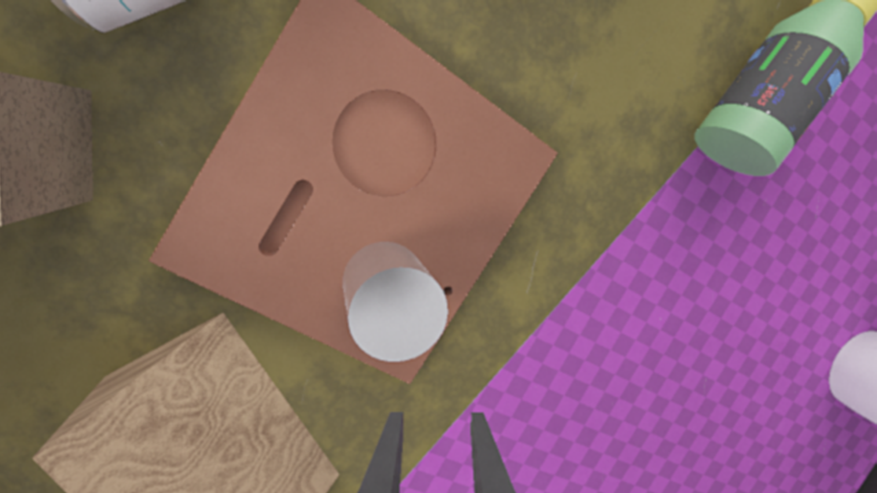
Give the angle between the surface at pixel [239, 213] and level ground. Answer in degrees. 0
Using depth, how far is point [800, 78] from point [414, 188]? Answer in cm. 21
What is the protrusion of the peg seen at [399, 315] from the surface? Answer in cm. 5
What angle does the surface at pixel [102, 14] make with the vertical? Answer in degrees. 19
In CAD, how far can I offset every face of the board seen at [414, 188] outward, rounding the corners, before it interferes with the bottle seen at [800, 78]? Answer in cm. 9
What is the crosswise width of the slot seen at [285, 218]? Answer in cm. 1
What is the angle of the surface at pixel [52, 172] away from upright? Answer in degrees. 0
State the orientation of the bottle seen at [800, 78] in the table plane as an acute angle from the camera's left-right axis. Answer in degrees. 52
